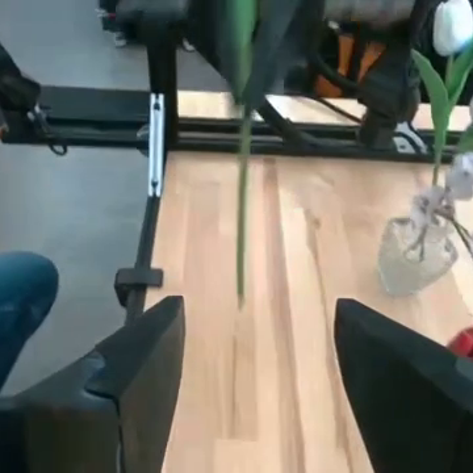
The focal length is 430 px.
Moving 0.1 meters along the pointing direction, do the gripper's fingertips undershoot the red vase? (Y/N) -> Y
which direction should the gripper slide sideways so it gets farther from the red vase? -> left
